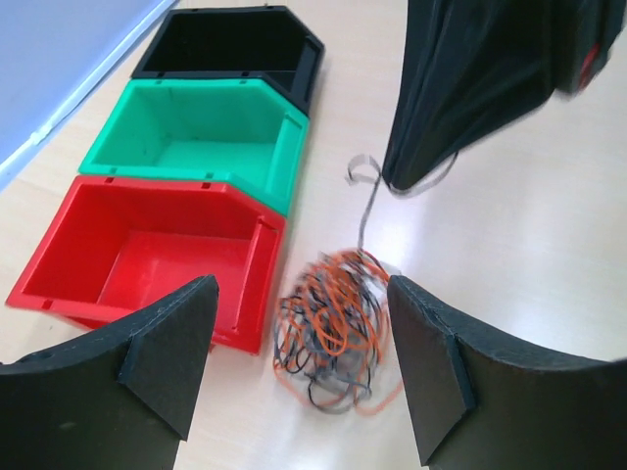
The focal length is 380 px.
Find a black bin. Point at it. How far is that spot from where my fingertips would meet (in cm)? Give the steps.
Where the fingertips would meet: pixel (301, 282), depth ~ 14.9 cm
Black bin: pixel (265, 43), depth ~ 45.1 cm
Forward = object depth - fingertip depth = 45.1 - 14.9 = 30.2 cm
Right of the fingertips ~ -5.5 cm
Down from the fingertips ~ -24.9 cm
Total distance = sqrt(forward**2 + right**2 + down**2) = sqrt(30.2**2 + (-5.5)**2 + (-24.9)**2) = 39.5 cm
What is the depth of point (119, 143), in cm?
36.2
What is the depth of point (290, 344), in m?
0.31
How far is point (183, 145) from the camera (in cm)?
43.5
